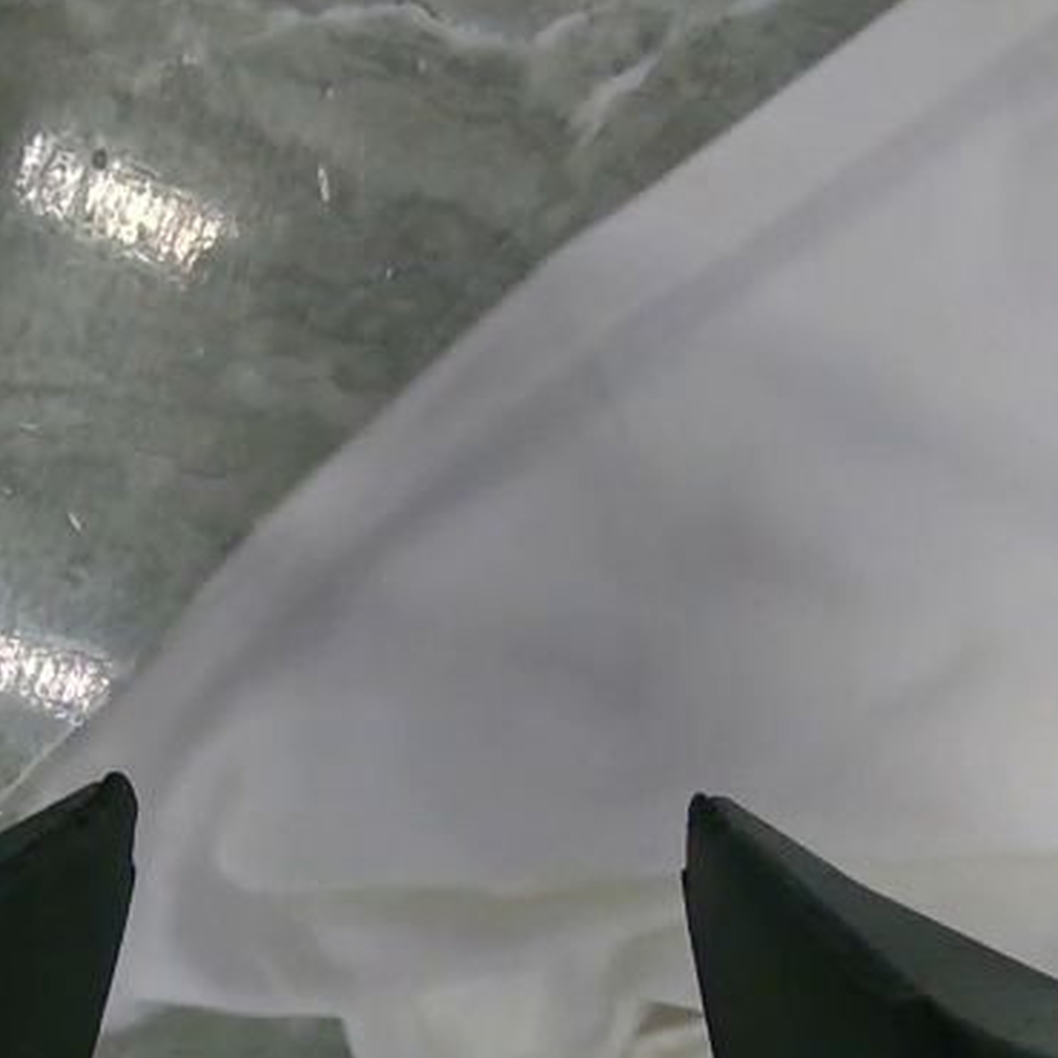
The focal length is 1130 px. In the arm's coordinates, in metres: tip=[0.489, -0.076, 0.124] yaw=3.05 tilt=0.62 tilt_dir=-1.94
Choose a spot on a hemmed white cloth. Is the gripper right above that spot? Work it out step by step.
Hemmed white cloth: pixel (898, 494)
Spot straight below the gripper: (336, 622)
Offset right in the picture ~ 0.132 m
Offset up in the picture ~ 0.027 m
Picture right, in the arm's axes = (cos(yaw), sin(yaw)) = (cos(3.05), sin(3.05)) = (-0.996, 0.091)
Picture up, in the arm's axes = (-sin(yaw), cos(yaw)) = (-0.091, -0.996)
Move = offset right * picture right + offset up * picture up = 0.132 * (-0.996, 0.091) + 0.027 * (-0.091, -0.996) = (-0.134, -0.015) m
New position = tip + move = (0.489, -0.076) + (-0.134, -0.015) = (0.355, -0.091) m
Distance to move = sqrt((-0.134)**2 + (-0.015)**2) = 0.135 m
Lined up (within 0.02 m)? 0.135 >= 0.02, so no
